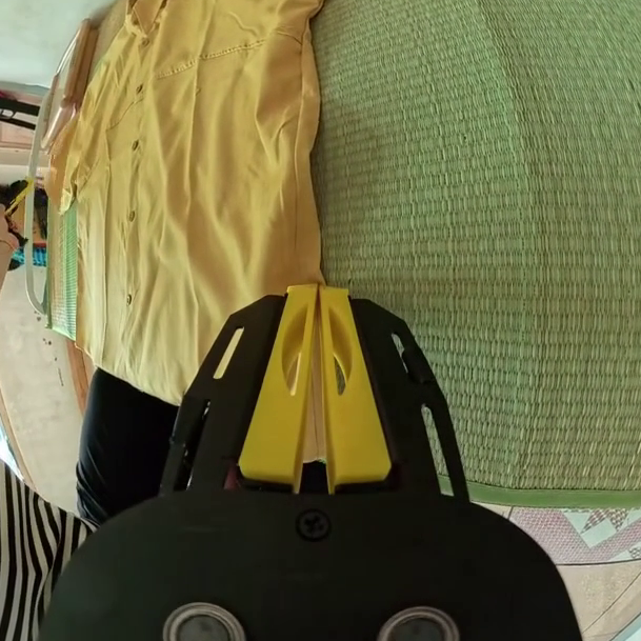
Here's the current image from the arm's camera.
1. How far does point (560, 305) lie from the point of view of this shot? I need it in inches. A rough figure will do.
5 in
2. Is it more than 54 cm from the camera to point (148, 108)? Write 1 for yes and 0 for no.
0
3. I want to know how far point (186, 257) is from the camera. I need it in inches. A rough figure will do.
11 in
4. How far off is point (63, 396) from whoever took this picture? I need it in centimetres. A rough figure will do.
250 cm
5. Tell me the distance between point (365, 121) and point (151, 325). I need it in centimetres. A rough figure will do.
35 cm
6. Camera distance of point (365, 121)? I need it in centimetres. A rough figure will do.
18 cm
